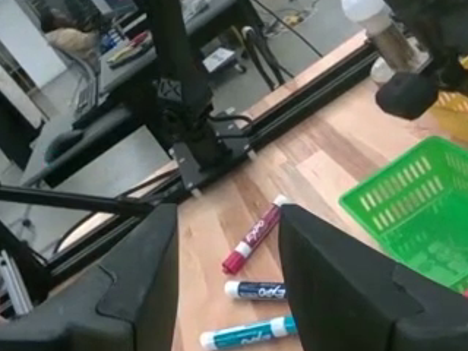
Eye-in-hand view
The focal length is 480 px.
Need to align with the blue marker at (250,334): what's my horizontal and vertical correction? 2.1 inches right; 10.9 inches down
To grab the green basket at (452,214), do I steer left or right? right
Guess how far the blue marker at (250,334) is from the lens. 17.7 inches
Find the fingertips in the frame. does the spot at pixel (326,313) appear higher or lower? lower
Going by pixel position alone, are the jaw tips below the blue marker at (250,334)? no
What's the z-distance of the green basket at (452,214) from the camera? 17.3 inches
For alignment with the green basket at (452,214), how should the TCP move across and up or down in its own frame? 9.5 inches right; 6.5 inches down
